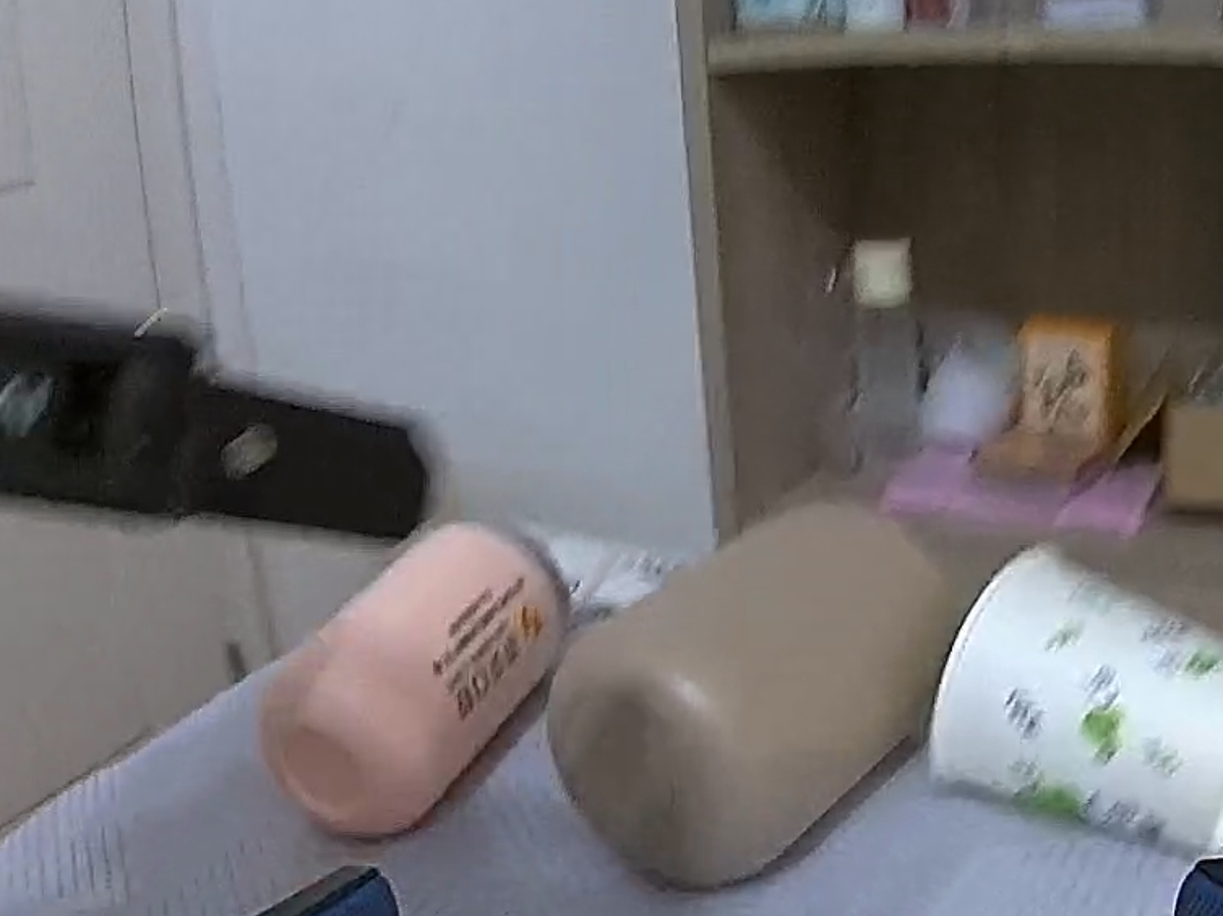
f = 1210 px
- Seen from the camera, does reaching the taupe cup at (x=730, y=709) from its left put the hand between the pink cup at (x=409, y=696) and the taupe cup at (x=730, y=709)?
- yes
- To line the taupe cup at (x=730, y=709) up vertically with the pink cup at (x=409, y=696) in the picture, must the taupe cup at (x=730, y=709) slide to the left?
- yes
